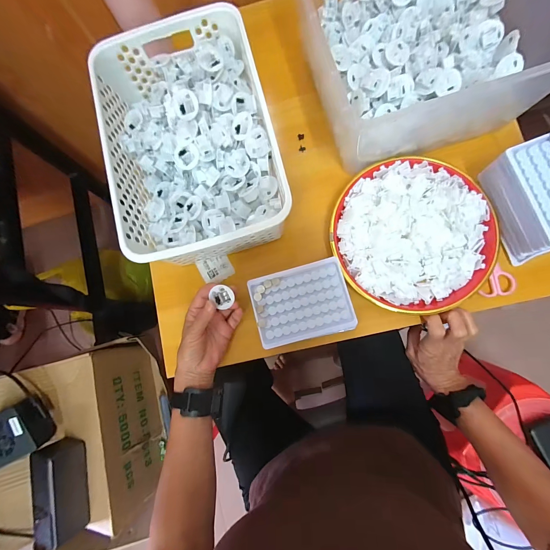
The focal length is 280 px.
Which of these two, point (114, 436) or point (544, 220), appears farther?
point (114, 436)

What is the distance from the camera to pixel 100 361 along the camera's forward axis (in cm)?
43.8

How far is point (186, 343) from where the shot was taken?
14.38 inches

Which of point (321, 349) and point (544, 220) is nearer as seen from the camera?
point (544, 220)

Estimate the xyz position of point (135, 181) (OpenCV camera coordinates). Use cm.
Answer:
(-19.5, -12.9, 40.1)

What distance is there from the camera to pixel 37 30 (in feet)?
1.752

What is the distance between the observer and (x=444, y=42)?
400 millimetres

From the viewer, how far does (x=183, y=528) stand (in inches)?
11.58

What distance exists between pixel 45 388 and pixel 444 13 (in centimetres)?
80.1

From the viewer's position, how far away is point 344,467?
32.2 centimetres

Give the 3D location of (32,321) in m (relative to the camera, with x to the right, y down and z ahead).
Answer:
(-0.846, 0.166, 0.980)

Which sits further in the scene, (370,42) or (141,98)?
(141,98)

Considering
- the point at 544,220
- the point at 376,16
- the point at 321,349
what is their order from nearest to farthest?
the point at 544,220
the point at 376,16
the point at 321,349

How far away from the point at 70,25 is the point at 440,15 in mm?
614

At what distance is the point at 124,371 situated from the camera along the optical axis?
48.4cm

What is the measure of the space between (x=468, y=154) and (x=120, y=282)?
34.06 inches

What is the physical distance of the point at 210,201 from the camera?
1.242 feet

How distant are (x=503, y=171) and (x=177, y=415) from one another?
1.699ft

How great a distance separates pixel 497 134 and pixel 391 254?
0.255 meters

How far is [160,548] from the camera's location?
10.80 inches

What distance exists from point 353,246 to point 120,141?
1.142ft

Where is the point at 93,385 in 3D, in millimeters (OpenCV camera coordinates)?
(-269, 166, 409)

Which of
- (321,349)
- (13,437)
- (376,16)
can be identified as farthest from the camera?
(321,349)
